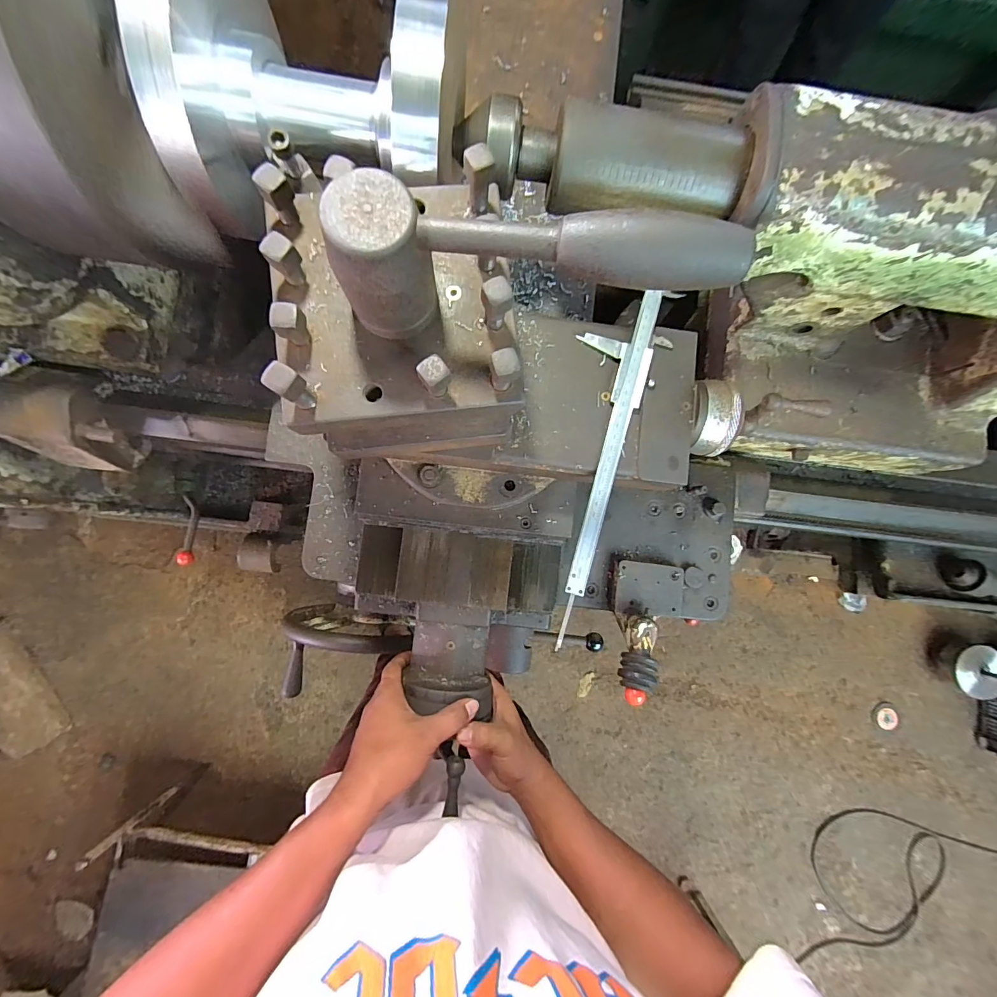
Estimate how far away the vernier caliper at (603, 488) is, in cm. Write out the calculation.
Opposite edges: (647, 291), (559, 650)
Real span ≈ 31.7 cm
Span in pixels = sqrt((647 - 559)^2 + (650 - 291)^2) = 370 px
Focal length ≈ 430 px
Distance = focal length * real span / span in pixels = 430 * 31.7 / 370 = 36.8 cm
